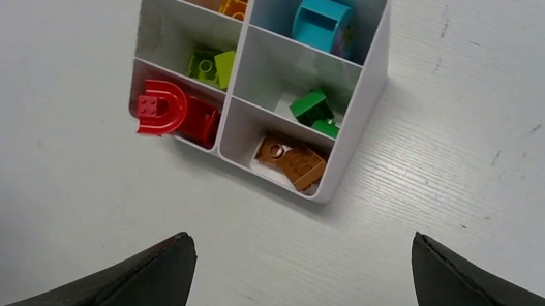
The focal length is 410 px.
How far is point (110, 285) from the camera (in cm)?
9.4
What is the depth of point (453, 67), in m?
0.381
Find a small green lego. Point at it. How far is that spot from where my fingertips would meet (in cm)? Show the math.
Where the fingertips would meet: at (302, 243), depth ~ 14.9 cm
Small green lego: at (311, 109), depth ~ 34.9 cm
Forward = object depth - fingertip depth = 34.9 - 14.9 = 20.0 cm
Right of the fingertips ~ -0.1 cm
Down from the fingertips ~ -9.3 cm
Total distance = sqrt(forward**2 + right**2 + down**2) = sqrt(20.0**2 + (-0.1)**2 + (-9.3)**2) = 22.1 cm
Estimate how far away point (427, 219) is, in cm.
37.1
